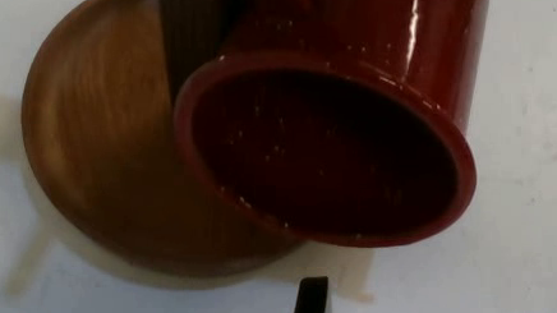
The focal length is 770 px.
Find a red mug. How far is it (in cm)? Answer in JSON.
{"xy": [325, 120], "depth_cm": 30.5}
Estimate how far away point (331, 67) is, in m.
0.217
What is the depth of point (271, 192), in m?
0.286
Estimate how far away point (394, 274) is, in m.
0.325
